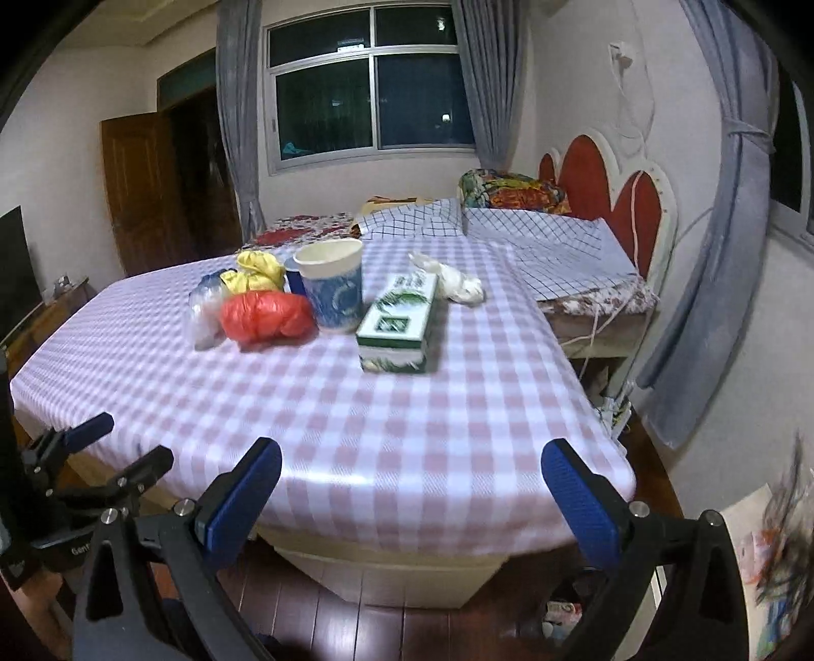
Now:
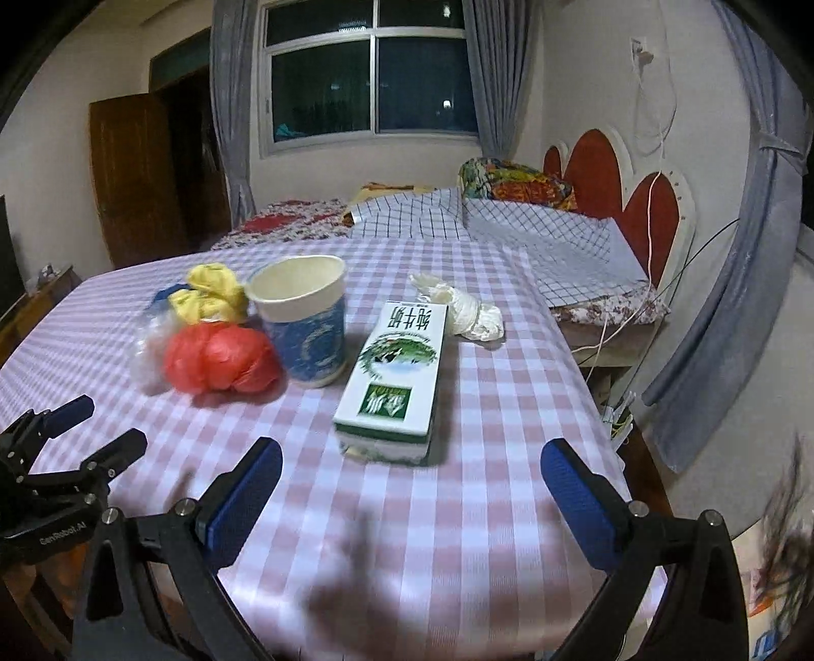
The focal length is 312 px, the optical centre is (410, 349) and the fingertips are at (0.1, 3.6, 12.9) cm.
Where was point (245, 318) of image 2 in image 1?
[282, 291]
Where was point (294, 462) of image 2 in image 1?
[325, 377]
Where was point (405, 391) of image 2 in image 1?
[406, 319]
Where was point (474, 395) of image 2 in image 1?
[459, 334]
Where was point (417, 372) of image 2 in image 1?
[414, 310]
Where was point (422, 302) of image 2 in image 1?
[419, 273]
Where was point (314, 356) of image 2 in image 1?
[340, 305]
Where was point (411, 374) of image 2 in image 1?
[410, 311]
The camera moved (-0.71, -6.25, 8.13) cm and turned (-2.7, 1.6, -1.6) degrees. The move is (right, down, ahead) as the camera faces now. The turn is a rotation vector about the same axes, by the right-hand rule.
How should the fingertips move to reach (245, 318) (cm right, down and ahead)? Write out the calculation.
Same point in image 1: (282, 291)
Lens distortion: noticeable, but triangulation still works here
With the camera's turn undone = (282, 291) rotated by (2.7, -1.6, 1.6) degrees = (272, 271)
Disparity in y = 271 - 318 = -47 px
Pixels from centre = 271 - 349 = -78 px
Depth = (focal length · move down - pixels from centre · move ahead) / disparity = (312 · (-6.25) - (-78) · 8.13) / (-47) = (-1950 - (-634.14)) / (-47) = -1315.86 / (-47) = 28.0 cm
Right of the camera ≈ -16.5 cm
Down from the camera ≈ -3.1 cm
Offset = (right, down, depth) - fingertips = (-16.5, -3.1, 28.0) - (0.1, 3.6, 12.9) = (-16.6, -6.7, 15.1) cm
If I closed now, would that point be between the fingertips? no
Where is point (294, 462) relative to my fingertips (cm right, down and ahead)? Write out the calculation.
Same point in image 1: (325, 377)
Lens distortion: too large to triangulate
Estimated depth ≈ 18.0 cm
Right of the camera ≈ -7.4 cm
Down from the camera ≈ 7.3 cm
Offset = (right, down, depth) - fingertips = (-7.4, 7.3, 18.0) - (0.1, 3.6, 12.9) = (-7.5, 3.7, 5.1) cm
If I closed now, would that point be between the fingertips? no
